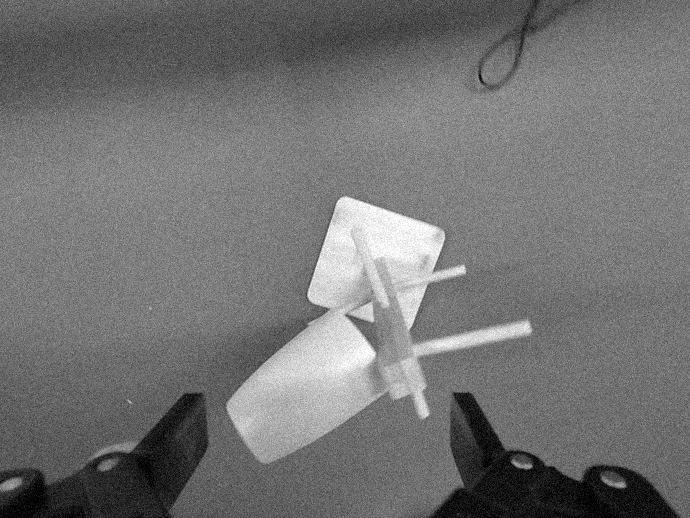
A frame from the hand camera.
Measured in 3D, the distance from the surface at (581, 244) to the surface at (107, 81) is 70.9 centimeters.
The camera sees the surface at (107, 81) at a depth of 56.8 centimeters.
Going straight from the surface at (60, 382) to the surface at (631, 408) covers 90.0 centimeters.
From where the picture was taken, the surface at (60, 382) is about 65.1 centimeters away.
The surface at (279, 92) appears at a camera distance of 56.9 centimeters.
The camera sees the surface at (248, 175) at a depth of 59.0 centimeters.
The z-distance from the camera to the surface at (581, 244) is 60.5 centimeters.
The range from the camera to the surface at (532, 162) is 58.3 centimeters.
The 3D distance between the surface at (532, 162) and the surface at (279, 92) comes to 36.4 centimeters.
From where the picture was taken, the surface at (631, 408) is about 65.2 centimeters away.
